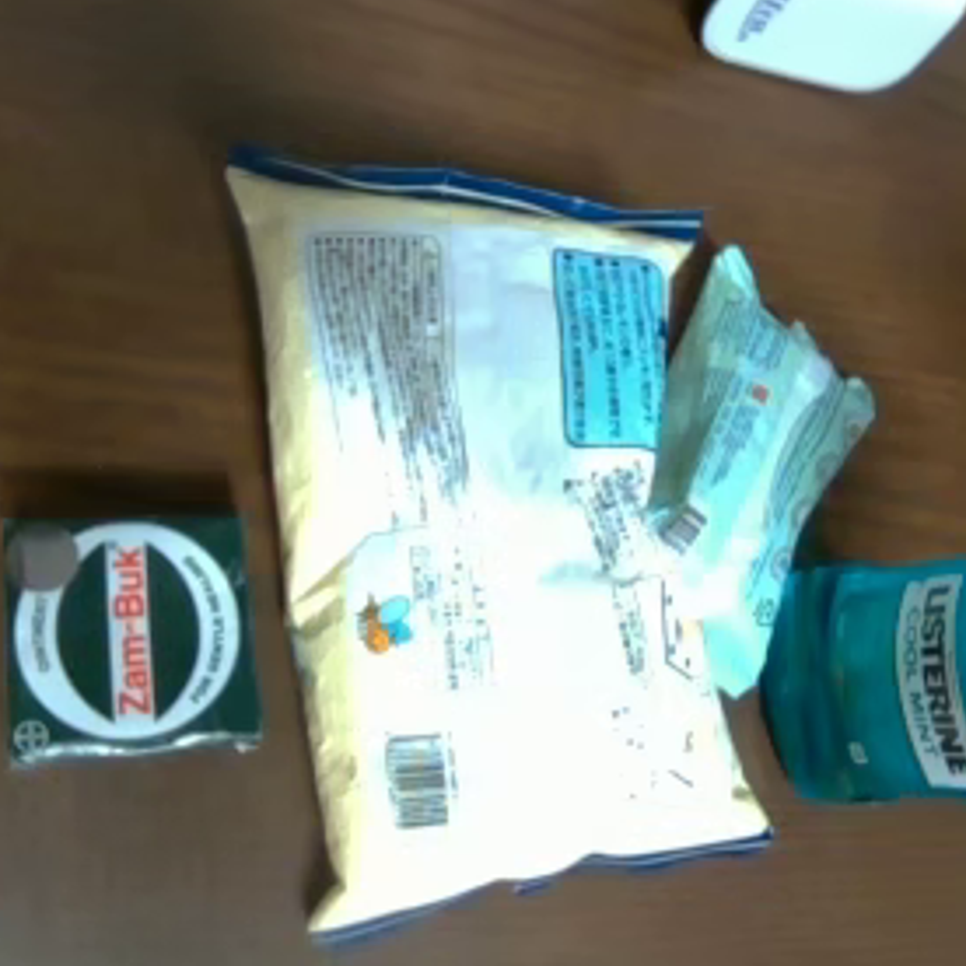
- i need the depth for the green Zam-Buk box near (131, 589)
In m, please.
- 0.293 m
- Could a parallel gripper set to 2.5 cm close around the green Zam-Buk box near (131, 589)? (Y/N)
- N
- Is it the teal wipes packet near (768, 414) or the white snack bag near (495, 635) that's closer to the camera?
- the white snack bag
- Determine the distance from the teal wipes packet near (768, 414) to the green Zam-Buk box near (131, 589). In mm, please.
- 198 mm
